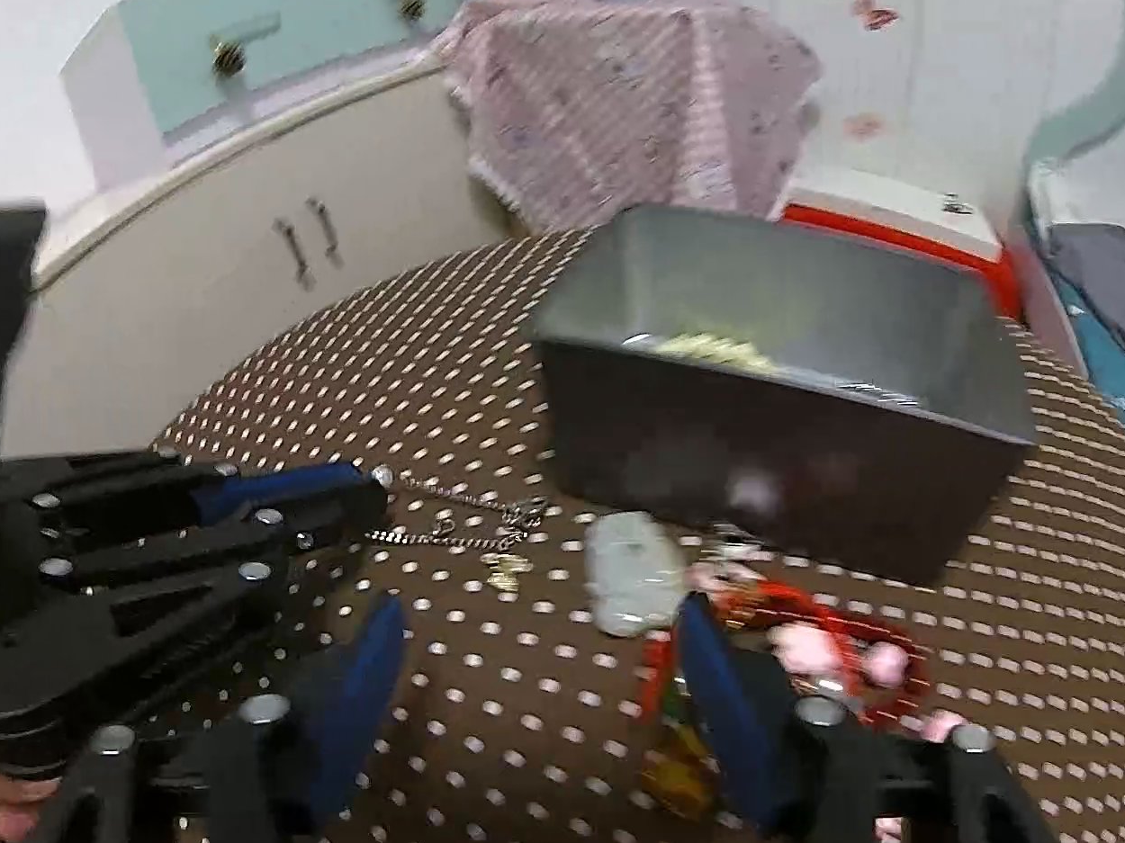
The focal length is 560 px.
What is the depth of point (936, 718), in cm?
11.5
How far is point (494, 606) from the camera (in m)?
0.17
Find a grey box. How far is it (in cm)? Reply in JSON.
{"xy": [776, 434], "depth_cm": 13.6}
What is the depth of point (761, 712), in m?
0.08
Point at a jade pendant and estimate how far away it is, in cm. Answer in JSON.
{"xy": [632, 574], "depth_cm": 16.2}
